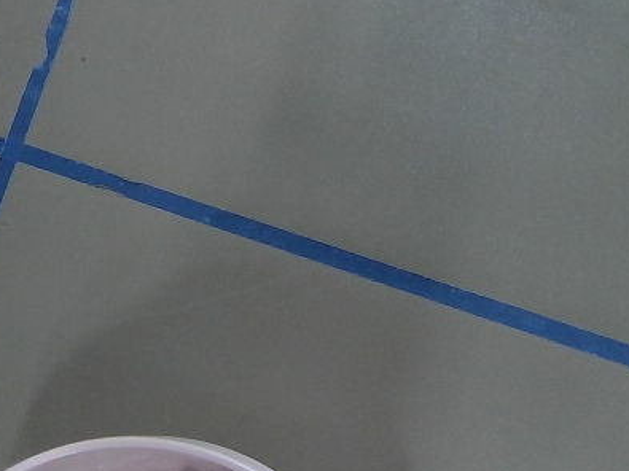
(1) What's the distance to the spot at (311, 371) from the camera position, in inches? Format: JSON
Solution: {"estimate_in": 14.5}
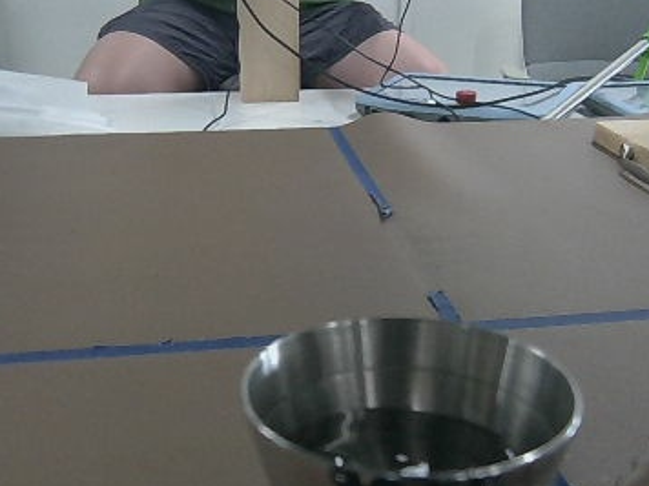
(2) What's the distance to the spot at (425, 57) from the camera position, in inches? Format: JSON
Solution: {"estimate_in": 61.9}
